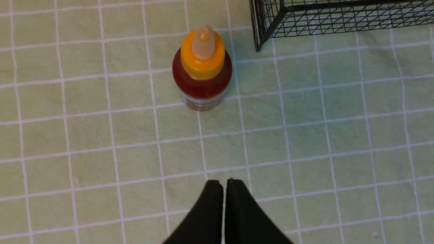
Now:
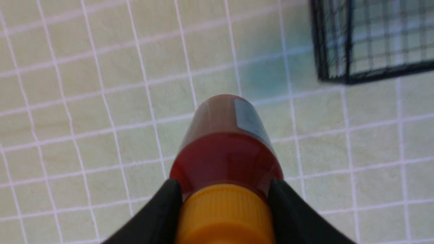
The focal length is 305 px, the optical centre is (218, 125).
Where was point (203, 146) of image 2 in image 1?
moved
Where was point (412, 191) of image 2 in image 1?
[330, 146]
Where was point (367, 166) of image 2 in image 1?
[295, 124]
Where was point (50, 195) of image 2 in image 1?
out of view
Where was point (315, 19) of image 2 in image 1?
[255, 1]
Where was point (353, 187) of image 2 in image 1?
[285, 143]
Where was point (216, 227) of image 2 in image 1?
moved
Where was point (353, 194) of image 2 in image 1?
[285, 149]
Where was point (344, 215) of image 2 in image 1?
[278, 168]
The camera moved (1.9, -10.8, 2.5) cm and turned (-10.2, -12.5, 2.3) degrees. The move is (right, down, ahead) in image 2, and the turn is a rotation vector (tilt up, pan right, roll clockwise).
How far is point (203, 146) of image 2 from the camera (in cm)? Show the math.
Match in image 1: it moved, so can't triangulate
Estimated depth ~ 12.0 cm
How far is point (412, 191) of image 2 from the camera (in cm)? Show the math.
Match in image 1: (330, 146)
Lens distortion: small
Without the rotation = (330, 146) rotated by (10.2, 12.5, -2.3) degrees = (414, 84)
Disparity in y = 84 - 191 = -107 px
Pixels from centre = 84 - 125 = -41 px
Depth = (focal length * move down - pixels from centre * move ahead) / disparity = (305 * (-10.8) - (-41) * 2.5) / (-107) = (-3294 - (-102.5)) / (-107) = -3191.5 / (-107) = 29.8 cm
